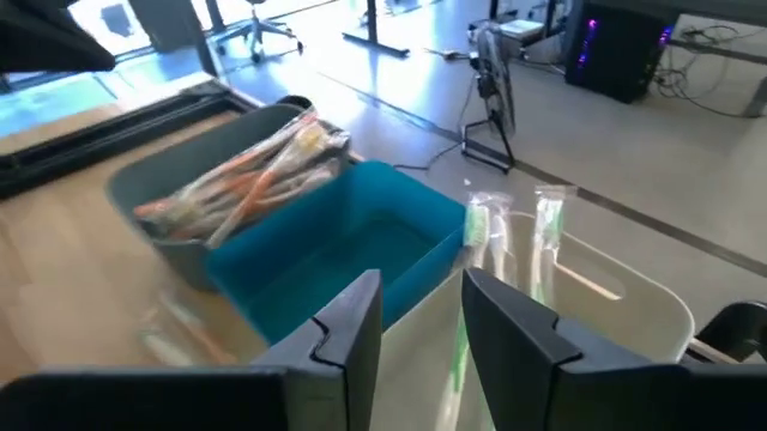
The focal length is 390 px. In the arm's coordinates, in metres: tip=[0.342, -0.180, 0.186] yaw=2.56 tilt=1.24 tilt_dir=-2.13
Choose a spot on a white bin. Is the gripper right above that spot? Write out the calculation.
White bin: at (624, 305)
Spot straight below the gripper: below the picture
Gap right in the picture ≈ 0.136 m
Gap up in the picture ≈ 0.087 m
Picture right, in the arm's axes = (cos(yaw), sin(yaw)) = (cos(2.56), sin(2.56)) = (-0.836, 0.549)
Picture up, in the arm's axes = (-sin(yaw), cos(yaw)) = (-0.549, -0.836)
Move = gap right · picture right + gap up · picture up = 0.136 · (-0.836, 0.549) + 0.087 · (-0.549, -0.836) = (-0.161, 0.002) m
Target = tip + move = (0.342, -0.180) + (-0.161, 0.002) = (0.181, -0.178) m
Length of the move = √((-0.161)² + 0.002²) = 0.161 m
Lined up (within 0.02 m)? 0.161 ≥ 0.02, so no
